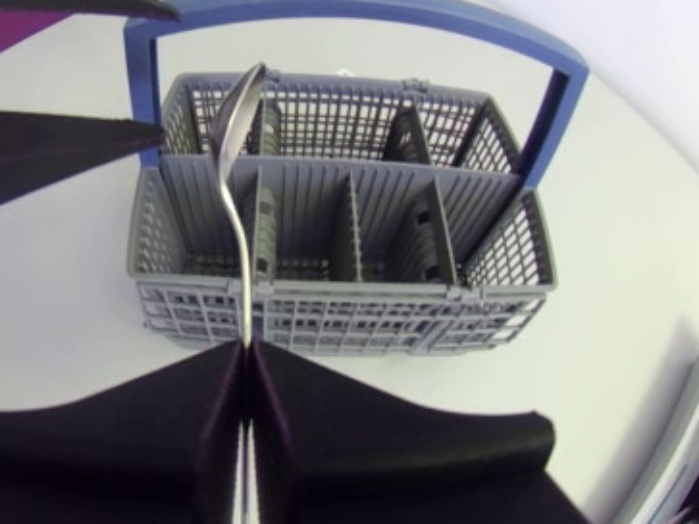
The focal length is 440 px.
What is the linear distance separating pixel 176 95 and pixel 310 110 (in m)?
0.092

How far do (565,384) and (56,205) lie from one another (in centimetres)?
46.0

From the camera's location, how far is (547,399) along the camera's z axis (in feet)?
1.020

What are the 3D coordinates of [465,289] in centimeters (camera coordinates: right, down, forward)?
(5.5, 1.3, 20.2)

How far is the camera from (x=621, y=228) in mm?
413

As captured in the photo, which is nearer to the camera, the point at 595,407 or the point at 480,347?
the point at 480,347

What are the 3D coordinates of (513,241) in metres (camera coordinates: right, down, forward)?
(0.104, -0.011, 0.262)

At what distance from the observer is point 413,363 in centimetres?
30.9

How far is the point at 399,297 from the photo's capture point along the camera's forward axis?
8.00 inches

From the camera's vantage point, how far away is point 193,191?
0.784 ft

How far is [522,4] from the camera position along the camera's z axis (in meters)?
0.592

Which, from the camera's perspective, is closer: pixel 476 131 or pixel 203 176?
pixel 203 176

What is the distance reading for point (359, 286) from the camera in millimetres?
197

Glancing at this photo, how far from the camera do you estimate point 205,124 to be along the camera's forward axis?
0.287 m

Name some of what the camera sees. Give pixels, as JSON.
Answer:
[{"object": "basket", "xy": [337, 245]}, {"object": "spoon", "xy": [233, 133]}]

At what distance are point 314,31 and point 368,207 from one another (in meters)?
0.343

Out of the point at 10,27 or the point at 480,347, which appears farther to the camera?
the point at 10,27

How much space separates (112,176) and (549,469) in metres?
0.441
